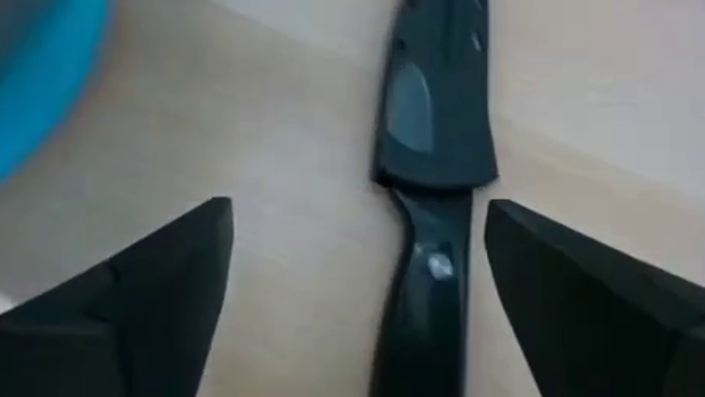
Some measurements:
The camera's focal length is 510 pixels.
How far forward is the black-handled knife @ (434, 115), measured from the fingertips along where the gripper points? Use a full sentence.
Along the tool axis, the black-handled knife @ (434, 115) sits beyond the tool tip by 181 mm.
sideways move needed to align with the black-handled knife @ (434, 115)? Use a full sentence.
Measured left/right from the fingertips, the black-handled knife @ (434, 115) sits 58 mm right.
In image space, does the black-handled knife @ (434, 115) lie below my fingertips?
No.
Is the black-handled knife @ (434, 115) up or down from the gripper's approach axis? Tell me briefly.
Move down.
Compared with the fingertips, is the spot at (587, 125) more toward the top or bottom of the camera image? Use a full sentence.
The spot at (587, 125) is nearer the top of the camera image than the fingertips.
